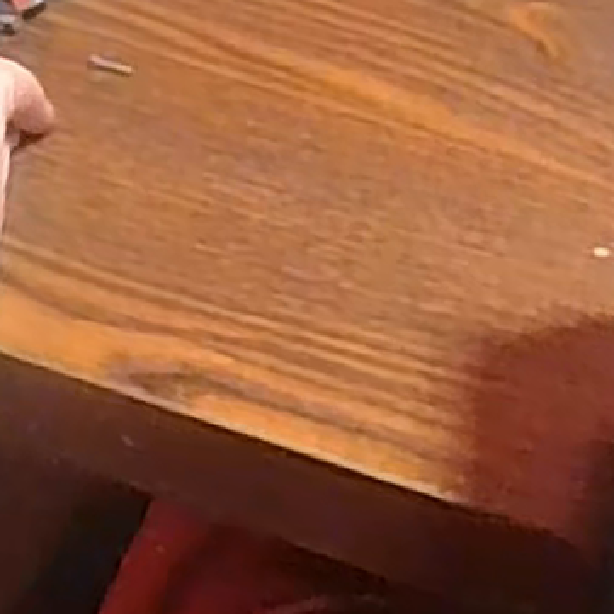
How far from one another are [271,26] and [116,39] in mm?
59

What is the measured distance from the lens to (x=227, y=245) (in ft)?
1.35

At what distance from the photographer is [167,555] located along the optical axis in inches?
23.14

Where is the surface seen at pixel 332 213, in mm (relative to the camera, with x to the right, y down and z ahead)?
(8, -29, 425)

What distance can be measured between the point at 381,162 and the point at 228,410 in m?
0.12

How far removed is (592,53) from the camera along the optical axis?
0.50 meters

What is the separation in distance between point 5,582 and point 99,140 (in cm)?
67.7

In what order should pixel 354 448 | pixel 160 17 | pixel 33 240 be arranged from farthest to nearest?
pixel 160 17, pixel 33 240, pixel 354 448

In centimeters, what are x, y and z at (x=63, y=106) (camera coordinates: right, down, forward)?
(-8.2, -6.7, 44.8)

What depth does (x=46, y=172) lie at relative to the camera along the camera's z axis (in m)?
0.42

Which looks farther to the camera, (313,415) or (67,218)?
(67,218)

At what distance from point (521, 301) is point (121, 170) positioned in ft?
0.43

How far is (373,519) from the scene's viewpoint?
20.80 inches

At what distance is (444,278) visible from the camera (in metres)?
0.41

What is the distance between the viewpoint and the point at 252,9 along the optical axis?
1.659 ft

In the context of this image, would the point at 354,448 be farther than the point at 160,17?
No

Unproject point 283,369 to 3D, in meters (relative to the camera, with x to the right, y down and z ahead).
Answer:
(-0.007, 0.017, 0.376)

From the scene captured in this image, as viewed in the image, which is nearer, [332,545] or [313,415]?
[313,415]

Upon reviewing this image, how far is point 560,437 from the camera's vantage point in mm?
368

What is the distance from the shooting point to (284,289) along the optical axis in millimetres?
399

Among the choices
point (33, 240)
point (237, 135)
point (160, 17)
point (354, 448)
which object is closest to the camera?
point (354, 448)

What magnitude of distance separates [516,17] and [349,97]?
88mm

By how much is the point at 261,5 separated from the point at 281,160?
95 mm
